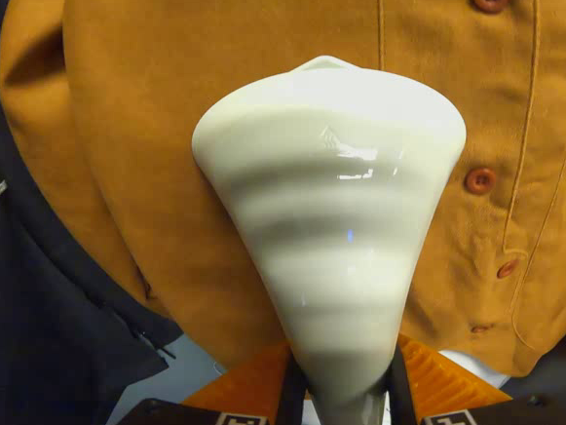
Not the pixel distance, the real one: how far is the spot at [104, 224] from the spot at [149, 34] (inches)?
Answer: 4.8
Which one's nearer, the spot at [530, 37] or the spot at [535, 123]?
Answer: spot at [530, 37]
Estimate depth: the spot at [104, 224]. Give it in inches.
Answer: 6.7
